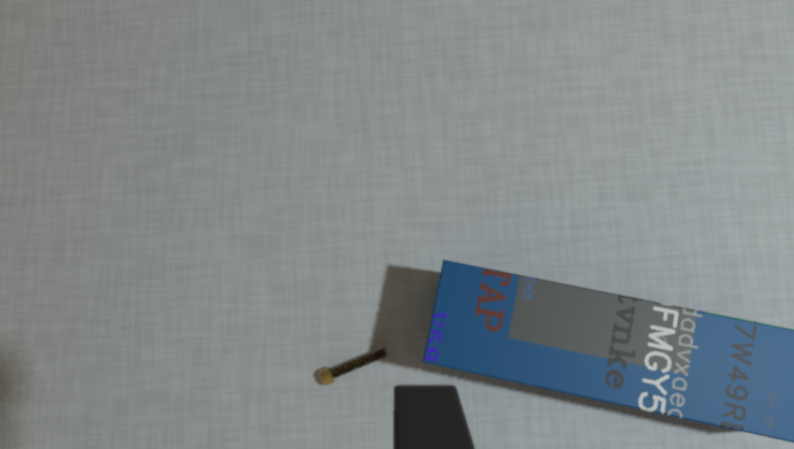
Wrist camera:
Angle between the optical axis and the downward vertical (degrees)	11 deg
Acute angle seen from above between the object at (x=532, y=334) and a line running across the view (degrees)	12 deg
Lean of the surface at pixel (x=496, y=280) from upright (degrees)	90 deg
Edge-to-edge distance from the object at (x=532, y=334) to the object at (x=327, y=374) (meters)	0.022 m
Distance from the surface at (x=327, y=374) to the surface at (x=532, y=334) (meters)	0.122 m
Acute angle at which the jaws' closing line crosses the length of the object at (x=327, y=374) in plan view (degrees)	22 deg
